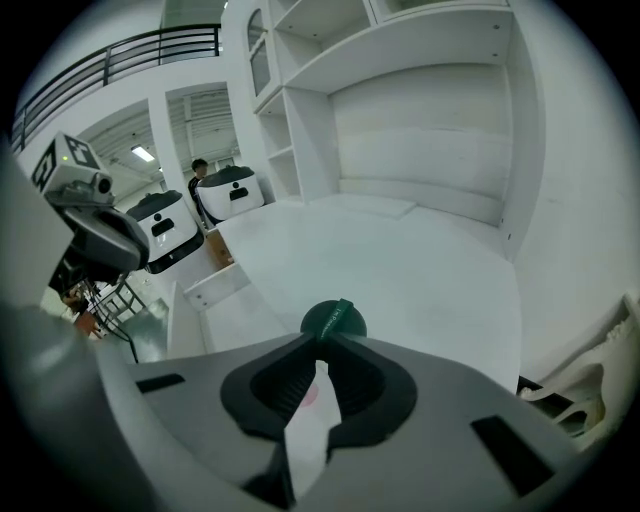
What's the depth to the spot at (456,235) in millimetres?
Approx. 298mm.
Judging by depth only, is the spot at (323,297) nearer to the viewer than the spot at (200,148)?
Yes.
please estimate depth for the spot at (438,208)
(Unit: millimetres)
Approx. 439mm.
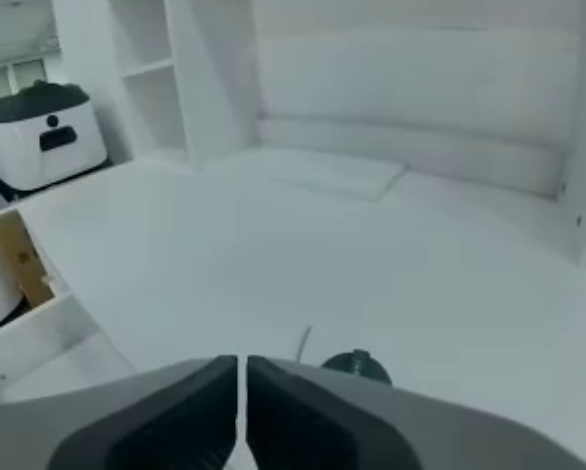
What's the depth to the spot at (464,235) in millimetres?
Approx. 385mm.
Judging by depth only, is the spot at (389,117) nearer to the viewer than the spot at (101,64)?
Yes.
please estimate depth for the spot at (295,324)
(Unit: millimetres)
Approx. 266mm.
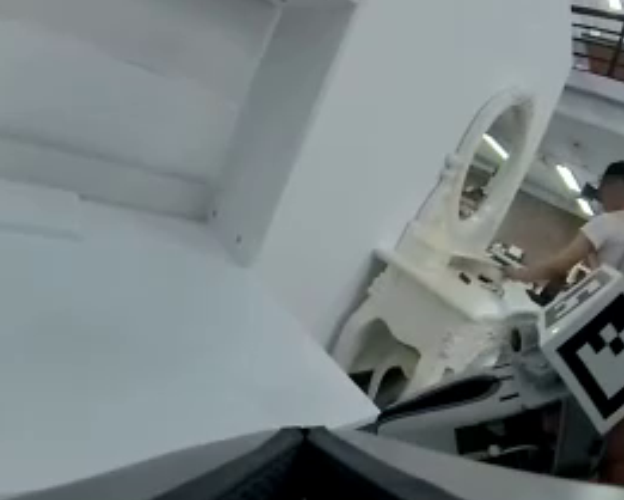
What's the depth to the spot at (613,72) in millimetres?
Approx. 3106mm.
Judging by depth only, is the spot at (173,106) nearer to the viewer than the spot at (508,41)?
Yes.
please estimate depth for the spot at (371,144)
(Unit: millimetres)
Approx. 1071mm.
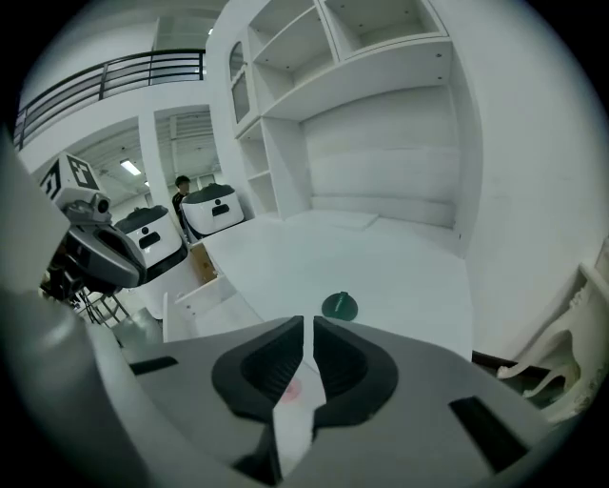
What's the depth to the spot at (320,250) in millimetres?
Approx. 393mm.
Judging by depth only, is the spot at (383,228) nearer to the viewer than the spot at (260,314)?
No.
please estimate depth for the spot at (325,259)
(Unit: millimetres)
Approx. 347mm.
